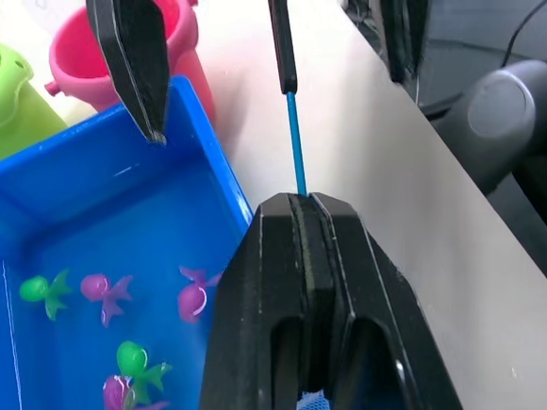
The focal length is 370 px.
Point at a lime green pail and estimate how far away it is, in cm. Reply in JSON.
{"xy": [16, 117], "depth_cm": 28.3}
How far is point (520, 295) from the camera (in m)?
0.230
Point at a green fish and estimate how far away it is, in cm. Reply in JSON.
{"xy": [35, 289], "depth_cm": 25.9}
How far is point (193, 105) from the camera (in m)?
0.247
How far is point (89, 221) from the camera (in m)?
0.289
